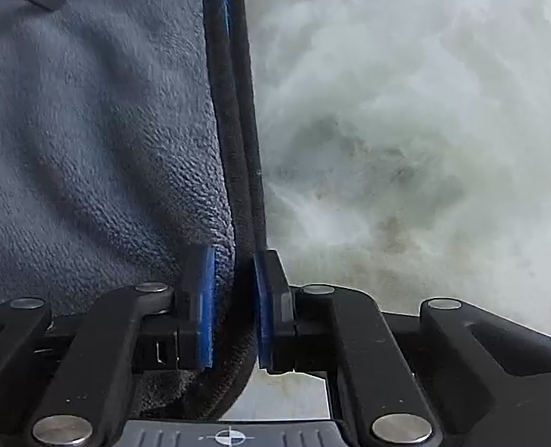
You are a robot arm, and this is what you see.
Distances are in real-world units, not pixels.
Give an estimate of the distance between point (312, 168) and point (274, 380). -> Straight line: 8.1 cm.
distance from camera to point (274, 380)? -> Approximately 15.7 cm.
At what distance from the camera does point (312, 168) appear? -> Looks like 20.6 cm.
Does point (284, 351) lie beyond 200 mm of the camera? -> No
